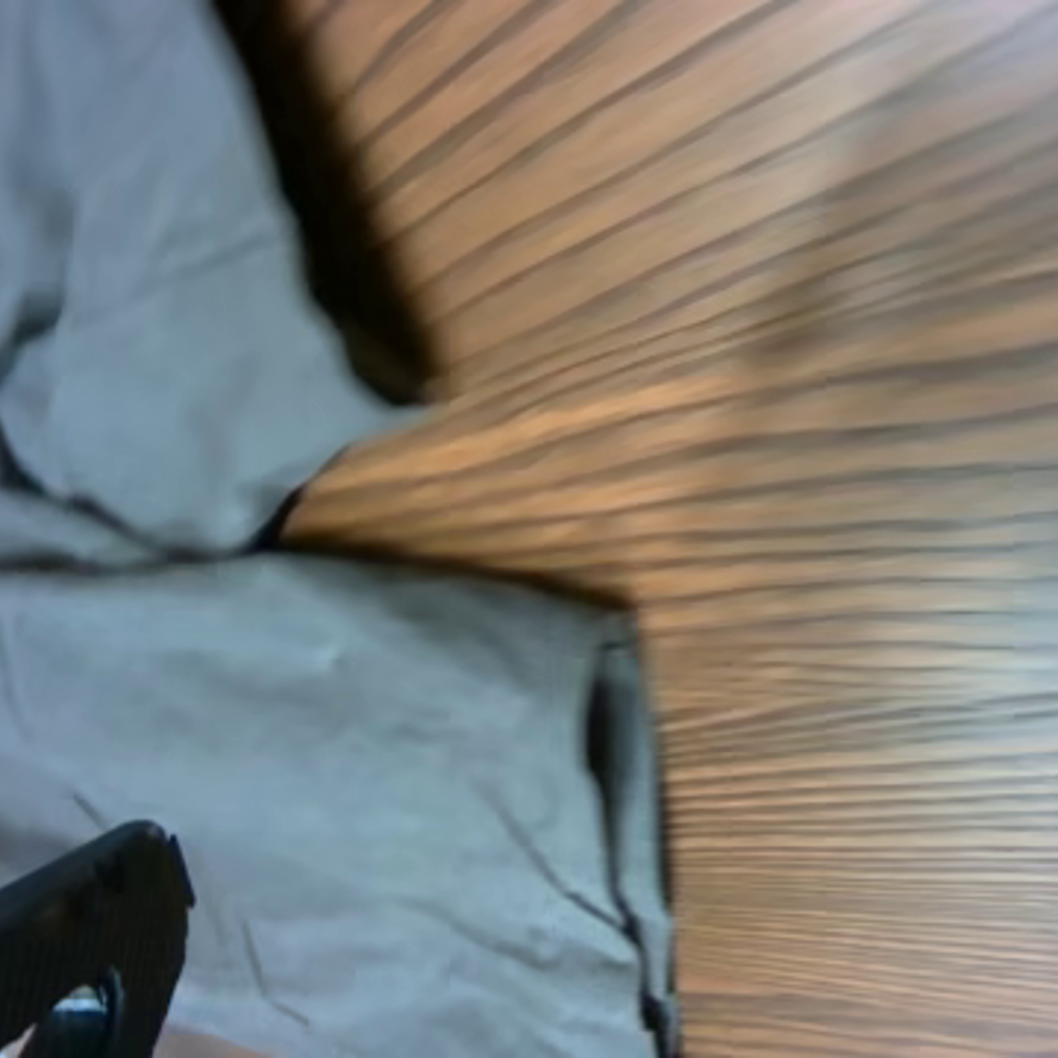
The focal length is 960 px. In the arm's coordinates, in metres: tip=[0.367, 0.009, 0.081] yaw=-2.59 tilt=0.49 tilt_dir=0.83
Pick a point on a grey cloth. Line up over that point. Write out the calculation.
Grey cloth: at (27, 392)
Spot straight below the gripper: (873, 481)
Offset right in the image ~ -0.232 m
Offset up in the image ~ -0.028 m, ignoring height (the point only appears above the landing spot because of the viewpoint)
Image right, in the arm's axes = (cos(yaw), sin(yaw)) = (cos(-2.59), sin(-2.59)) = (-0.852, -0.524)
Image up, in the arm's axes = (-sin(yaw), cos(yaw)) = (0.524, -0.852)
Move = offset right * image right + offset up * image up = -0.232 * (-0.852, -0.524) + (-0.028) * (0.524, -0.852) = (0.183, 0.145) m
Target = tip + move = (0.367, 0.009) + (0.183, 0.145) = (0.550, 0.154) m
Distance to move = sqrt(0.183**2 + 0.145**2) = 0.233 m
Already lined up (within 0.02 m)? 0.233 >= 0.02, so no
